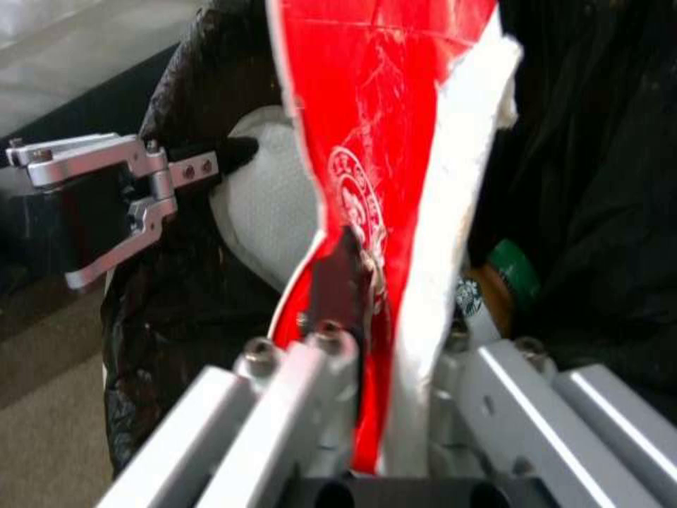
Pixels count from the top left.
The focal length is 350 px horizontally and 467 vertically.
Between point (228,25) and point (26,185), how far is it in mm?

About 104 millimetres apart.

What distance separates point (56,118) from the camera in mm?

353 millimetres.

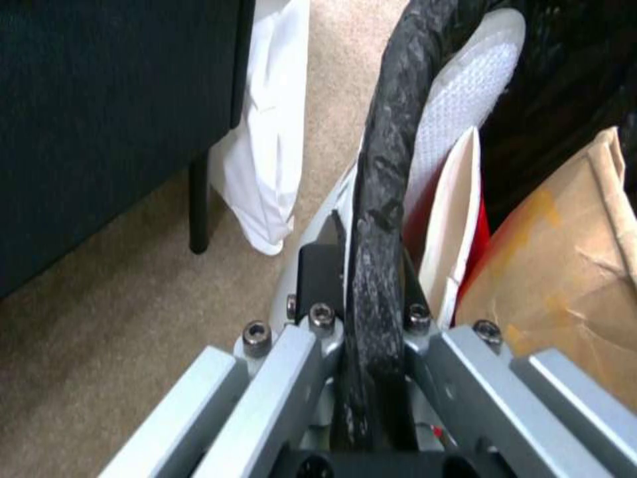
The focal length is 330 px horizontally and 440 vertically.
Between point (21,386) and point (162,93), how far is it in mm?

About 314 millimetres apart.

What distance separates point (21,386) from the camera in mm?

353 millimetres.

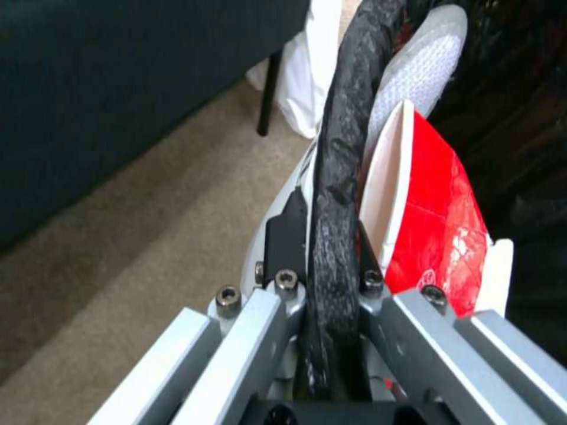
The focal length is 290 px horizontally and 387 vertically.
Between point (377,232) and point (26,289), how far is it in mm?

About 478 millimetres apart.

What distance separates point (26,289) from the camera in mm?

397 millimetres.

